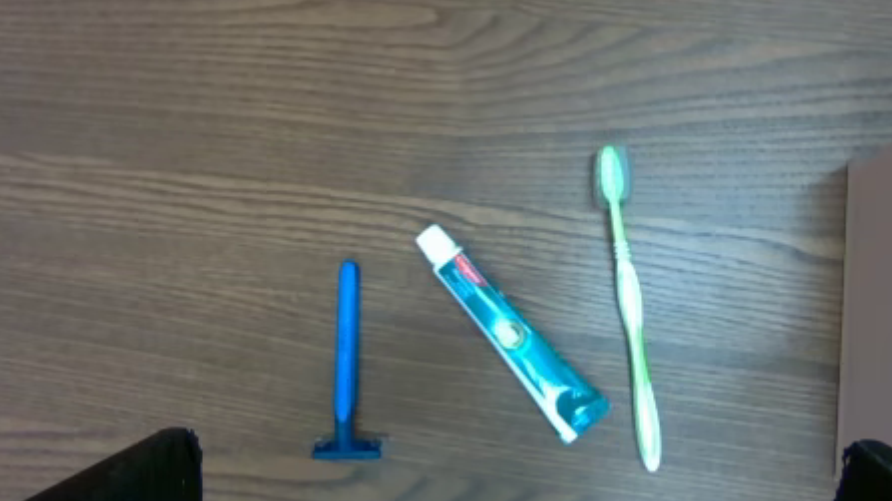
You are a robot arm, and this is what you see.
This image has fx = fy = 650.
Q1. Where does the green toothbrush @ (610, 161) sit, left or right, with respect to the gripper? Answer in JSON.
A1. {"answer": "right"}

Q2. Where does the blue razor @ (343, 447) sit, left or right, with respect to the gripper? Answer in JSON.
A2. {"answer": "left"}

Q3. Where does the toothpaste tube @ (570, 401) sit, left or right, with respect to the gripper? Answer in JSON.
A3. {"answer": "right"}

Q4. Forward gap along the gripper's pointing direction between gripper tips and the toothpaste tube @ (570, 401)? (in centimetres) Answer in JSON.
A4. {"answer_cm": 21.9}

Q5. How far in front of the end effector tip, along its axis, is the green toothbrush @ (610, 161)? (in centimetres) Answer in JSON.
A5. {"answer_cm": 28.5}

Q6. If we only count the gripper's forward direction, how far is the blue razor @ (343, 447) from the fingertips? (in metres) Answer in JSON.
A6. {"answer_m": 0.207}

